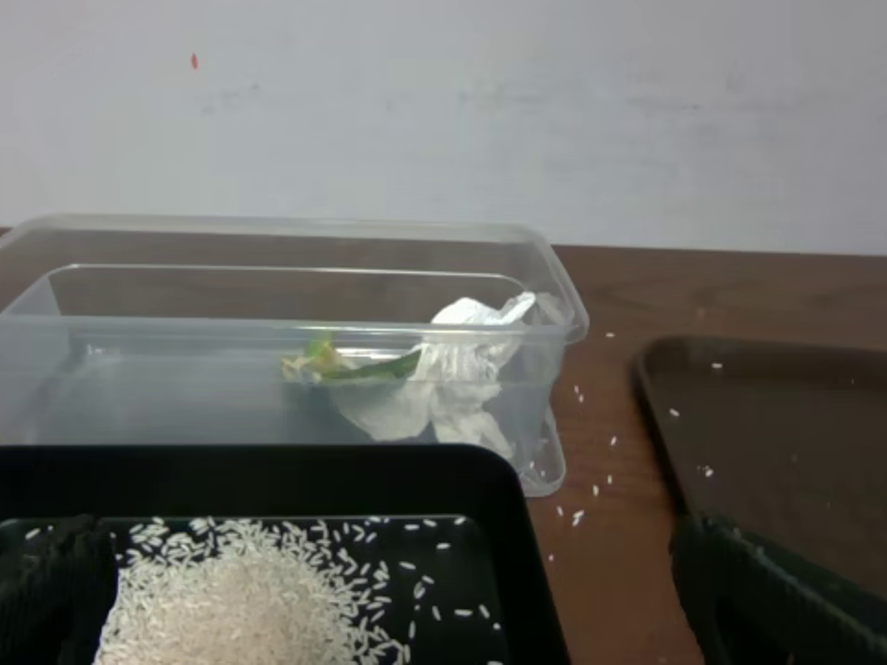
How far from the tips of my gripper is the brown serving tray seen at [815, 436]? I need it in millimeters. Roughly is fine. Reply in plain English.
377 mm, roughly.
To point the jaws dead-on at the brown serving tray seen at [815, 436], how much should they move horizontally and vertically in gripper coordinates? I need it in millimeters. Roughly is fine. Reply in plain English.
It's 261 mm to the right and 146 mm down.
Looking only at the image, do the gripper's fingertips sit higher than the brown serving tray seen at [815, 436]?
No.
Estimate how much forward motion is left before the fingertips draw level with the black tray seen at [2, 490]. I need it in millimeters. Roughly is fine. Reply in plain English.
155 mm forward.
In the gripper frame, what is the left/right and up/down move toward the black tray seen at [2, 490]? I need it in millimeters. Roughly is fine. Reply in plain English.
The alignment correction needed for the black tray seen at [2, 490] in the end effector's frame is 189 mm to the left and 124 mm down.
